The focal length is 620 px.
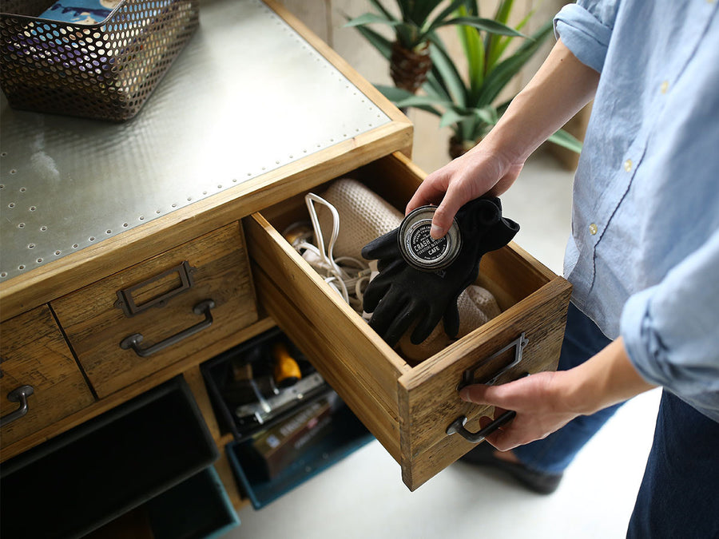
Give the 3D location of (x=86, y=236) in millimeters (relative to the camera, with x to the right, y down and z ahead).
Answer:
(-350, -42, 803)

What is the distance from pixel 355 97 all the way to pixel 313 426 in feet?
2.34

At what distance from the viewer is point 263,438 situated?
130 cm

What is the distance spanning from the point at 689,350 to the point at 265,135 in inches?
25.7

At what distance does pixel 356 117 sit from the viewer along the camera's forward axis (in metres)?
0.97

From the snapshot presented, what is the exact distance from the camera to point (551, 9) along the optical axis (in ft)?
6.08

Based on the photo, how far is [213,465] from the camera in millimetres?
1259

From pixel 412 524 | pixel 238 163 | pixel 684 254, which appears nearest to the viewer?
pixel 684 254

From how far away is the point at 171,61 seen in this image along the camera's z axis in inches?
41.8

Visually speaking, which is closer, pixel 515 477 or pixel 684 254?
pixel 684 254

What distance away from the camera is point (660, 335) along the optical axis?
0.52 m

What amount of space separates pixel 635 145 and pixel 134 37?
71cm

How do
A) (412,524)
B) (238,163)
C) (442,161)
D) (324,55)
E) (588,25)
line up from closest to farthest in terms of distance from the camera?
(588,25) → (238,163) → (324,55) → (412,524) → (442,161)

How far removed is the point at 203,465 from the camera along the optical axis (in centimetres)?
101

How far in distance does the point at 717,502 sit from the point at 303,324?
547 mm

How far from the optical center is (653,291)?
0.54m

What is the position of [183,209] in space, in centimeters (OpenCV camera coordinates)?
(-24, -8, 84)

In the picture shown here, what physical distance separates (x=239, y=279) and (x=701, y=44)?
2.21 ft

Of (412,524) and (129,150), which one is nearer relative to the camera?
(129,150)

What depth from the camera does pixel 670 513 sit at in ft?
2.43

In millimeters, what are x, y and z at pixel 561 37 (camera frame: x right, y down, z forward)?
(240, -275, 743)

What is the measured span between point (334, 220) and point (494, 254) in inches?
9.1

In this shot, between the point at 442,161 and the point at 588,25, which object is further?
the point at 442,161
